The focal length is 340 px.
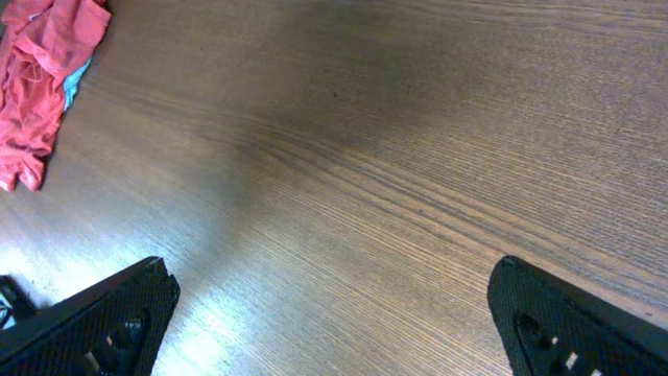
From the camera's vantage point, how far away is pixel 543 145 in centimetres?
23.6

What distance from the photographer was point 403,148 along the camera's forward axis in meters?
0.280

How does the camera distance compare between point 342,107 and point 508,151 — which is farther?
point 342,107

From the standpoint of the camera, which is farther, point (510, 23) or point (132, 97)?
point (132, 97)

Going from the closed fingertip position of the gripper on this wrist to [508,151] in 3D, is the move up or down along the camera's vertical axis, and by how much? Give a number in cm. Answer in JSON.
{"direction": "up", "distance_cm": 6.0}

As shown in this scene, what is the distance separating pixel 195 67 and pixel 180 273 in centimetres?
24.4

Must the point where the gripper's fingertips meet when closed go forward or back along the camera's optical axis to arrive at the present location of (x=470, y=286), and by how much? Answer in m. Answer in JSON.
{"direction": "forward", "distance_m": 0.146}

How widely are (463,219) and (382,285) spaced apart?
8.1 centimetres

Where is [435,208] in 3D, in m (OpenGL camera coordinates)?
(0.080, -0.016, -0.260)

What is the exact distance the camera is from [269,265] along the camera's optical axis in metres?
0.317

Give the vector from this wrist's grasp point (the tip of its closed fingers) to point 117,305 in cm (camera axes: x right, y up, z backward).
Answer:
(-4.6, 0.9, 2.2)

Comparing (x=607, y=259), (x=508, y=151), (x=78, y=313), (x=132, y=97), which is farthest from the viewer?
(x=132, y=97)

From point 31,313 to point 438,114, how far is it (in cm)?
59.1

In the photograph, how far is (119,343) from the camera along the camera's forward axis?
0.081 metres

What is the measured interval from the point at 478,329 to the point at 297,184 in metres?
0.188

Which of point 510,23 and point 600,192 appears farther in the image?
point 510,23

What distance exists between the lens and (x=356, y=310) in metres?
0.274

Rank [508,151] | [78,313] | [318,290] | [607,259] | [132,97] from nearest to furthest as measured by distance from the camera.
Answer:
[78,313] < [607,259] < [508,151] < [318,290] < [132,97]

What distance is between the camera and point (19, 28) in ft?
1.603

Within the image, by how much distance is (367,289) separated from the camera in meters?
0.272

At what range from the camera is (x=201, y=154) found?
15.01 inches

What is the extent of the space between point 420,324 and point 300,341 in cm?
10.6

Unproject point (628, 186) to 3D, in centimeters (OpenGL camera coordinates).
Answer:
(18.7, 0.0, -21.1)

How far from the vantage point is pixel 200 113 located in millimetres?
394

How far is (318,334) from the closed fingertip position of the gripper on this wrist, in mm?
210

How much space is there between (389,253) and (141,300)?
0.693 ft

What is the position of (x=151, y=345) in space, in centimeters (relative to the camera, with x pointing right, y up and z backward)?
(-4.6, -4.0, -8.6)
